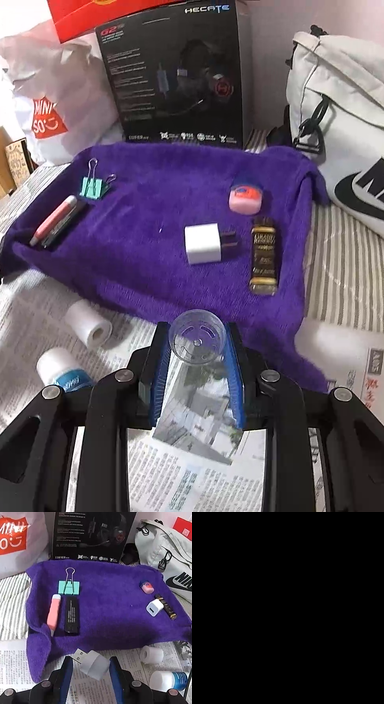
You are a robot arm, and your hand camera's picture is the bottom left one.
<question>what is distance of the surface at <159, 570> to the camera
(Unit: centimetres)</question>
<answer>34 centimetres</answer>
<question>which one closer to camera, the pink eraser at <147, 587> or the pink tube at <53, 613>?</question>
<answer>the pink tube</answer>
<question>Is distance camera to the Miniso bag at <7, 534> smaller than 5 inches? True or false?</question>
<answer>false</answer>
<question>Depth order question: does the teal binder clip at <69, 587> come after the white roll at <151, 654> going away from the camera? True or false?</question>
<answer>true</answer>
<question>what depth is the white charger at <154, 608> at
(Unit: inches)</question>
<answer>10 inches</answer>
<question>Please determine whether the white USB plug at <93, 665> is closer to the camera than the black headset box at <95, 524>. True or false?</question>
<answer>true</answer>
